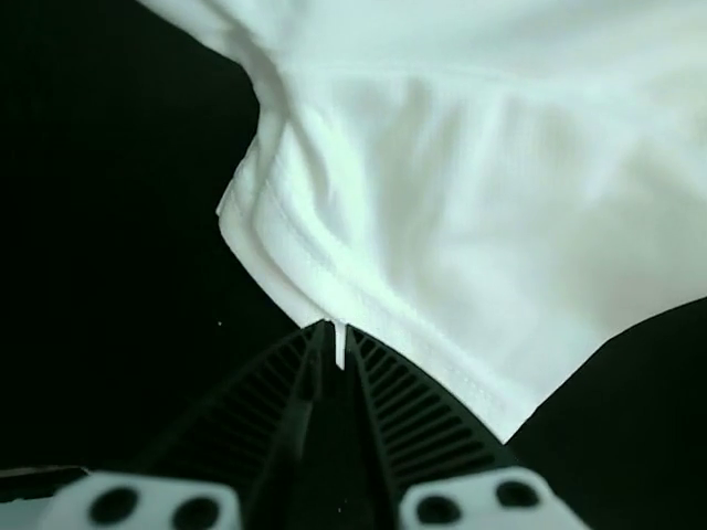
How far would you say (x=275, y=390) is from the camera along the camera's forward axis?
103 mm

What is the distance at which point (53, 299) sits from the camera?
6.05 inches

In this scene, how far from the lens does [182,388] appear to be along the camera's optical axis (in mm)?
169

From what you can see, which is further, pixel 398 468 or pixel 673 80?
pixel 673 80

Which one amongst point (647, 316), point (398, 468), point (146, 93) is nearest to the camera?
point (398, 468)

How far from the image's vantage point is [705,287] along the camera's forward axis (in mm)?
167

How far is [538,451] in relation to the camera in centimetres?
18.7

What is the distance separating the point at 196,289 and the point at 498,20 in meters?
0.117

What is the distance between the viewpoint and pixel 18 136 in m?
0.136

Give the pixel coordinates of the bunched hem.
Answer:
(298,266)

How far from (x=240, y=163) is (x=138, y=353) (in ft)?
0.237

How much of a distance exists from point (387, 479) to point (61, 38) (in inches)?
5.15

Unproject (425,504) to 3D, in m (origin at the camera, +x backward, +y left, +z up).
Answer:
(-0.075, -0.012, -0.037)

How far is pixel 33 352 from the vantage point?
16.0 centimetres

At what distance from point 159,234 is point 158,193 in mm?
12

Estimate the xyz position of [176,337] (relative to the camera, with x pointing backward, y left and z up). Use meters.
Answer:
(-0.162, 0.055, -0.026)

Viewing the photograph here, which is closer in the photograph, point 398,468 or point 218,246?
point 398,468

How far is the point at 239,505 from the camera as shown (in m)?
0.074
